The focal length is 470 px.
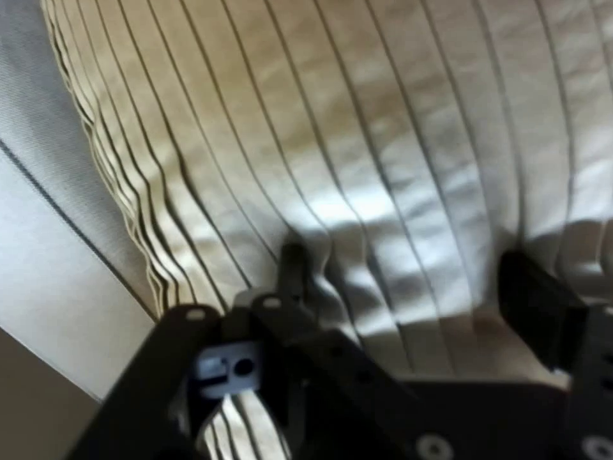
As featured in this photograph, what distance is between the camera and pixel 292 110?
0.148 meters

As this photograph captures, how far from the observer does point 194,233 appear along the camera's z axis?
17.2cm

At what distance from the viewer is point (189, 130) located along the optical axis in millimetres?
163

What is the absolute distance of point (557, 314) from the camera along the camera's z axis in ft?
0.418

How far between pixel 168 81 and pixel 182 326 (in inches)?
3.70

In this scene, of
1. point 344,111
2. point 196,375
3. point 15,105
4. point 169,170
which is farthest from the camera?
point 15,105

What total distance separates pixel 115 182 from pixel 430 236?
0.129m

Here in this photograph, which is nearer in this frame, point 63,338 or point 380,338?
point 380,338

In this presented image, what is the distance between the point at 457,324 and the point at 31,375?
0.892 metres

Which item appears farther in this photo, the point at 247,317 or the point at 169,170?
the point at 169,170

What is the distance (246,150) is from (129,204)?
6.7cm

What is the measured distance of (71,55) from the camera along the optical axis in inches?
7.43

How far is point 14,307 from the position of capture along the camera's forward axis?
43.3 centimetres

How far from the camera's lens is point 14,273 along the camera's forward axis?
1.268 ft

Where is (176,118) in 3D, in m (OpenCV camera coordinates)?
(-0.045, -0.039, 0.164)

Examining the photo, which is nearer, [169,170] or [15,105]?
[169,170]

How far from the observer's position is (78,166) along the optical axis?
31.1cm

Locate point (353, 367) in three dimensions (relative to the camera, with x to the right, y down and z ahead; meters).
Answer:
(0.009, 0.026, 0.090)

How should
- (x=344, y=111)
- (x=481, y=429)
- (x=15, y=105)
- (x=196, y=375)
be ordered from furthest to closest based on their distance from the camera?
(x=15, y=105) > (x=344, y=111) > (x=196, y=375) > (x=481, y=429)

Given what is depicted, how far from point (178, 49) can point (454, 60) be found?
0.090m

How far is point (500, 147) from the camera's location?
0.467 ft

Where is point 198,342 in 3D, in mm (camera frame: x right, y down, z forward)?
(-24, 25, 104)

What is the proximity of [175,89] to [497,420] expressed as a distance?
0.139 m
